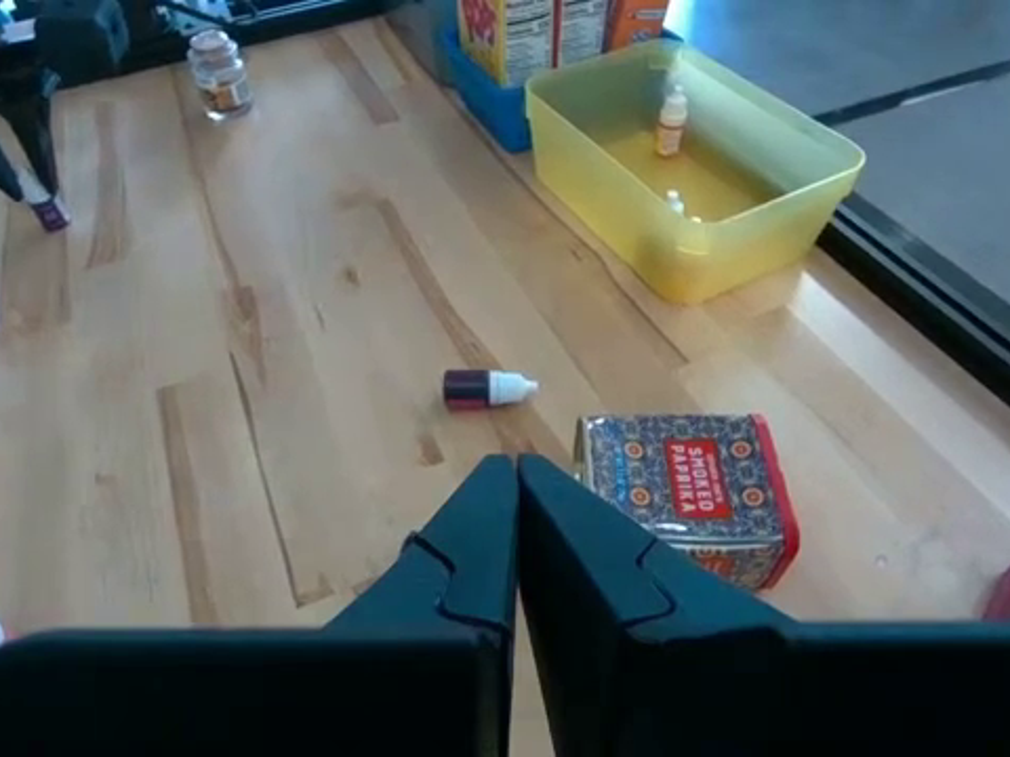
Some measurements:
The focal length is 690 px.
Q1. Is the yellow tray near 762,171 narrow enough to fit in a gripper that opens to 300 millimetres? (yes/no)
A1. Yes.

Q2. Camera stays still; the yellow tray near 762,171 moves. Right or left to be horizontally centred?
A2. left

